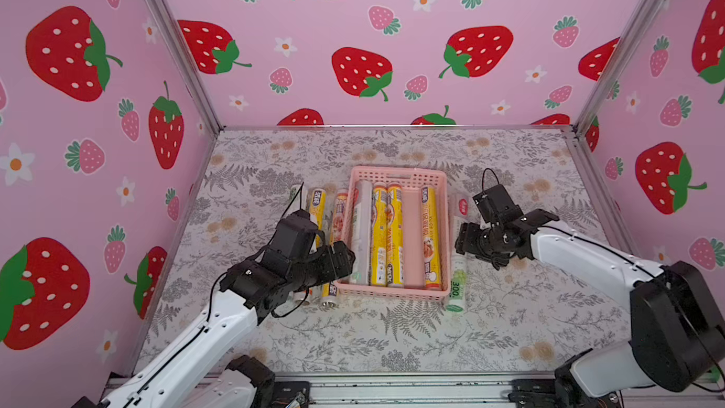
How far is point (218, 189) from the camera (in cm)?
109.0
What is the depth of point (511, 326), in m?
0.85
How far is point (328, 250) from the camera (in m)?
0.71
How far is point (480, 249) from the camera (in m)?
0.80
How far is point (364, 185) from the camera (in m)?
1.05
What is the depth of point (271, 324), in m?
0.85
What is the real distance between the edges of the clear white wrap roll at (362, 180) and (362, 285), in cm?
28.8
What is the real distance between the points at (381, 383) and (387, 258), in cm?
26.3
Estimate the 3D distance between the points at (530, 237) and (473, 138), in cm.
63.2
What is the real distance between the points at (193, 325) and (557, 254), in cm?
52.4
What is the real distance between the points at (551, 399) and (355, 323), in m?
0.42
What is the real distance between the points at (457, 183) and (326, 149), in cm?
41.0
